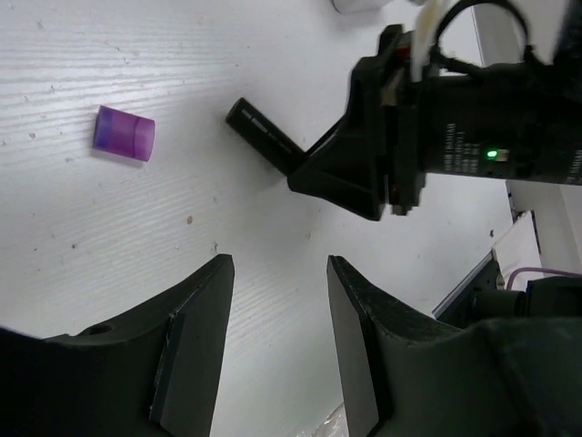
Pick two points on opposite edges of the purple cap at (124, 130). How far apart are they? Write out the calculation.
Actual size ≈ 2.4 cm
Opposite edges: (119, 153), (129, 114)
Apparent size = √((129 - 119)² + (153 - 114)²) = 40 px
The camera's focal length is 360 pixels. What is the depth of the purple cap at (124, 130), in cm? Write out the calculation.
Depth = focal length · actual size / apparent size = 360 · 2.4 / 40 = 21.6 cm
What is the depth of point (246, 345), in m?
0.266
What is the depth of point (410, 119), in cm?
17.8
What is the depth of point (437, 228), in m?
0.456
